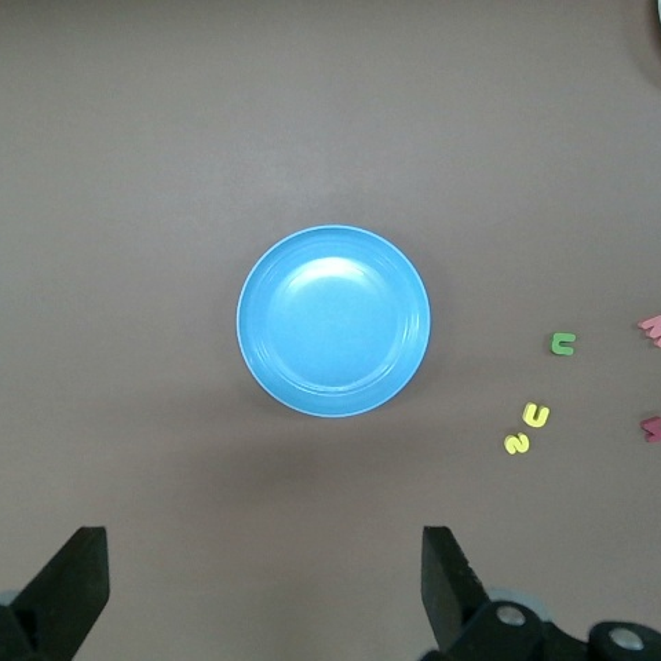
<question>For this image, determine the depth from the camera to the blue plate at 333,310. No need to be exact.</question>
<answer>22 in</answer>
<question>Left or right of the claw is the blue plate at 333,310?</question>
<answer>right</answer>
